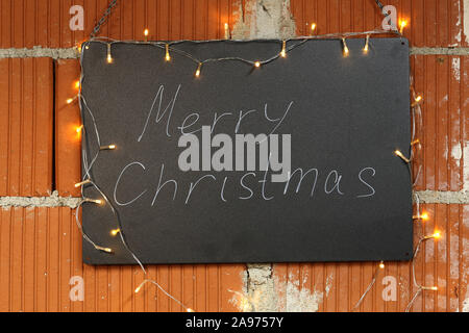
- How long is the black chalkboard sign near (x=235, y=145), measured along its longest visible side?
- Roughly 535 mm
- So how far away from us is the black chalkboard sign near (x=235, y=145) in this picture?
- Roughly 856 mm
